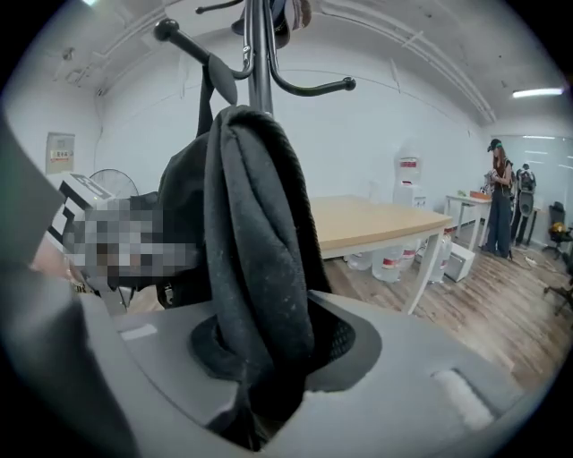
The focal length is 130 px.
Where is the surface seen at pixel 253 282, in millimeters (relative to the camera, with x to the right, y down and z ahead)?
(-17, 29, 64)

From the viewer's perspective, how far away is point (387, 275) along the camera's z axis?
1.05 metres

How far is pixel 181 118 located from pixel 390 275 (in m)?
2.54

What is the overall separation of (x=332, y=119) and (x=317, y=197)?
0.78 metres

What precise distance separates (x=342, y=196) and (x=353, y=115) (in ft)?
2.79

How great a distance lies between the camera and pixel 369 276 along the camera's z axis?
116.8 centimetres

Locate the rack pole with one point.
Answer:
(260, 54)

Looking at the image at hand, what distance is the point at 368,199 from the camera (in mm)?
931

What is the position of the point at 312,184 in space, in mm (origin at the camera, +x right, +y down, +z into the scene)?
(224, -385, 1238)

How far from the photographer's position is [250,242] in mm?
63

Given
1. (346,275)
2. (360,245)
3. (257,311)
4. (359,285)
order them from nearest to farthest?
(257,311)
(360,245)
(359,285)
(346,275)

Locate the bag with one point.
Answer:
(254,233)

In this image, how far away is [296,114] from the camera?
3.398 ft

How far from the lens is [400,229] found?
0.36 meters

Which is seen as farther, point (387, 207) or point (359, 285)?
point (359, 285)

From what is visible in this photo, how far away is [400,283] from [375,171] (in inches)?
45.65

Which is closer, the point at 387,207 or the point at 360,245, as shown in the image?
the point at 360,245

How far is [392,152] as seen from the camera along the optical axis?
3.865 ft

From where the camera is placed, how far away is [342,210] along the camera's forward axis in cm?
65.7
